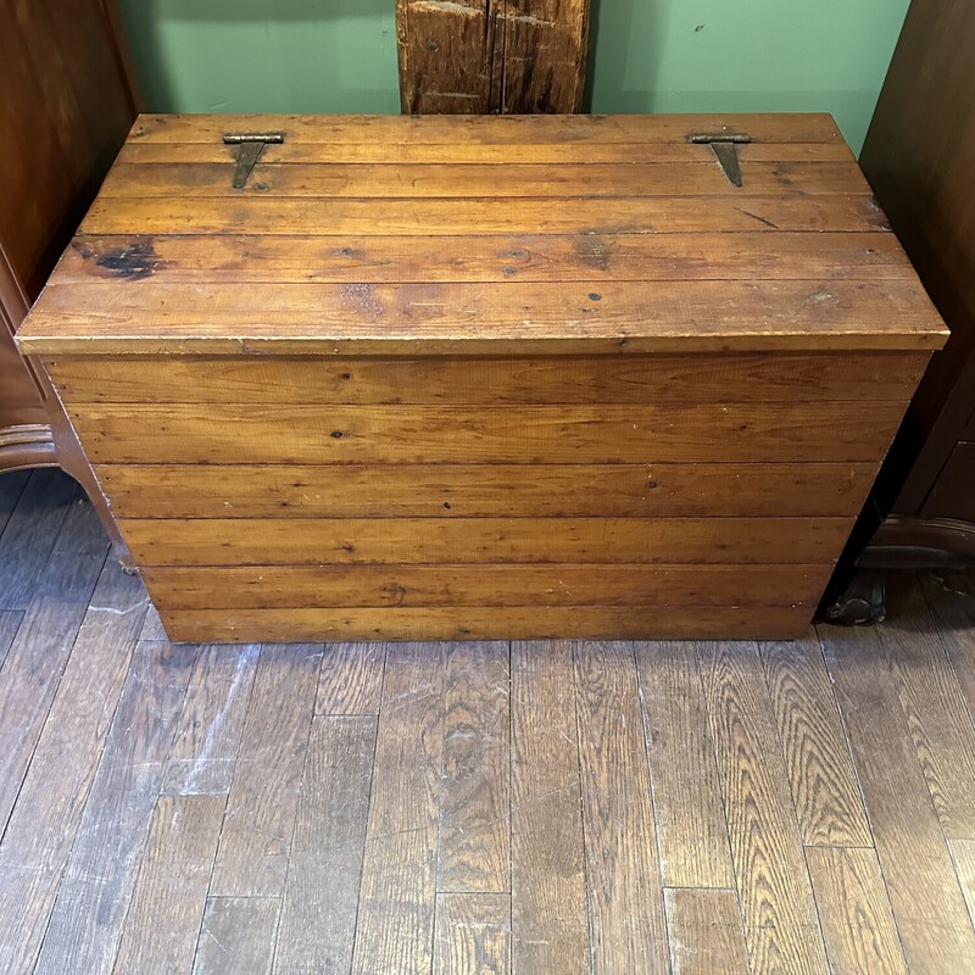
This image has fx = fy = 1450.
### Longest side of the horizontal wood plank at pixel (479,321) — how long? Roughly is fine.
around 1.0 m

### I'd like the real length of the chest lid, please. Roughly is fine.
around 0.9 m

